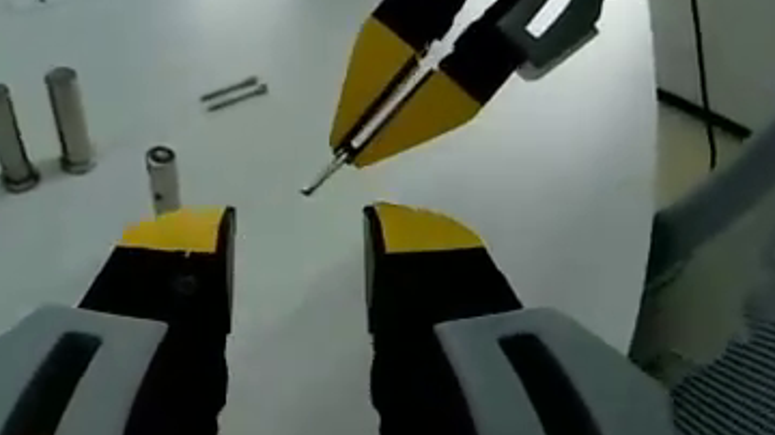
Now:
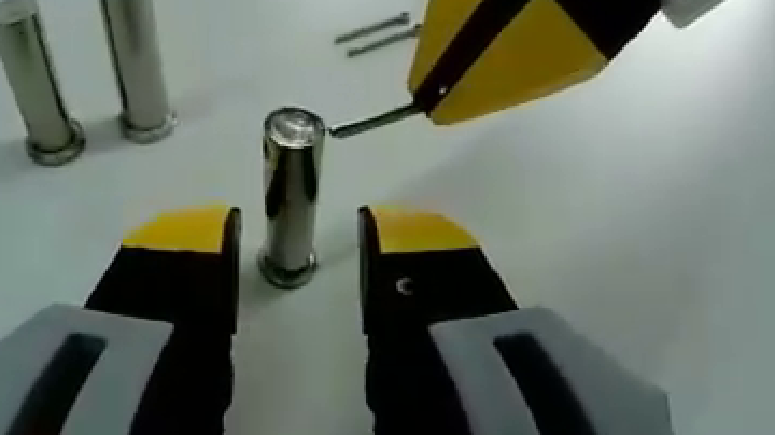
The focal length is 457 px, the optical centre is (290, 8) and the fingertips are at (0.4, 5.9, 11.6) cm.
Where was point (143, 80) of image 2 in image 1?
[75, 133]
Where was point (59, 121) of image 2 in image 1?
[22, 162]
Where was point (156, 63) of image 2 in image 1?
[82, 122]
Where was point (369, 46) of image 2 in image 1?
[225, 102]
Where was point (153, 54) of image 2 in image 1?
[81, 117]
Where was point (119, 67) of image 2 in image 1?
[60, 126]
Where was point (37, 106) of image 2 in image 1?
[9, 153]
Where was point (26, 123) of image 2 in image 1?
[1, 163]
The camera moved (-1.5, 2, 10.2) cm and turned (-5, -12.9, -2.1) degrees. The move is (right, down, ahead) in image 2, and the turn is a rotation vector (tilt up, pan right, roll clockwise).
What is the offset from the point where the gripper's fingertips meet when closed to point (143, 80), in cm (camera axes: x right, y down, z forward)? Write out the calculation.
Match in image 1: (75, 133)
Lens distortion: too large to triangulate
Depth ≈ 16.3 cm
Right of the camera ≈ -5.5 cm
Down from the camera ≈ 2.7 cm
From the fingertips = (right, down, depth) − fingertips = (-5.5, 2.7, 16.3) − (0.4, 5.9, 11.6) = (-5.9, -3.2, 4.7) cm
Between the fingers? no
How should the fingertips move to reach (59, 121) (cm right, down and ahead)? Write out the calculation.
Match in image 1: (22, 162)
Lens distortion: too large to triangulate
Depth ≈ 15.5 cm
Right of the camera ≈ -8.9 cm
Down from the camera ≈ 4.3 cm
From the fingertips = (right, down, depth) − fingertips = (-8.9, 4.3, 15.5) − (0.4, 5.9, 11.6) = (-9.3, -1.6, 3.9) cm
Between the fingers? no
